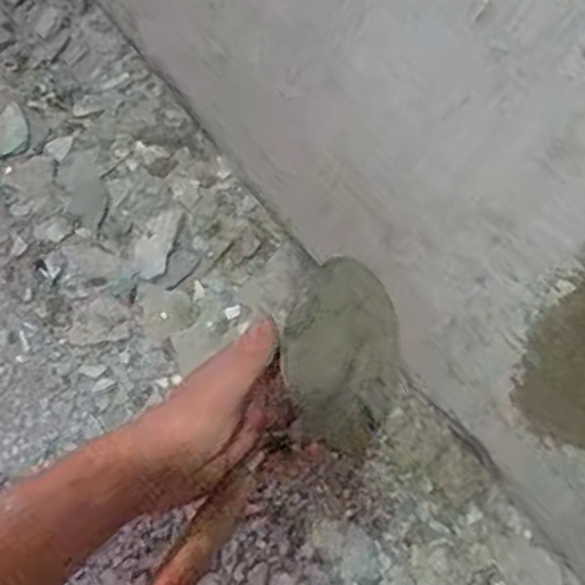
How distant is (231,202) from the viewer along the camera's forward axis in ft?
2.78

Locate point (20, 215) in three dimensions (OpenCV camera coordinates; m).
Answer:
(-0.303, -0.086, 0.807)

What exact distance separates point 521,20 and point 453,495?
49.3 centimetres

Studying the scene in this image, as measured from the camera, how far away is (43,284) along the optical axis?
782 millimetres

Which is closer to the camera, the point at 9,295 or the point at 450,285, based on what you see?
the point at 450,285

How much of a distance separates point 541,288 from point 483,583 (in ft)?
1.19

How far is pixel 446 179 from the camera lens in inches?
20.98

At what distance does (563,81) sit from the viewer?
406 mm

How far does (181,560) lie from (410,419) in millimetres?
387

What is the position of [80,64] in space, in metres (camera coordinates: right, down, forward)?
(-0.261, -0.280, 0.892)

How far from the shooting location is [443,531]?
747 millimetres

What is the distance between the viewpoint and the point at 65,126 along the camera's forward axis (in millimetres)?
856

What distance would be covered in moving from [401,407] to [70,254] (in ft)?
1.27

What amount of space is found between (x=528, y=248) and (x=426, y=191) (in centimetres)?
9.4

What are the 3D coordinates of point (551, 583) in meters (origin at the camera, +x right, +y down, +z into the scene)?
(0.251, 0.284, 0.752)

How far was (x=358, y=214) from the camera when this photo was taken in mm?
660

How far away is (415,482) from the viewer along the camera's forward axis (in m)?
0.76

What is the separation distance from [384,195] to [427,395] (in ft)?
0.83

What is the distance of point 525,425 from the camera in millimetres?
656
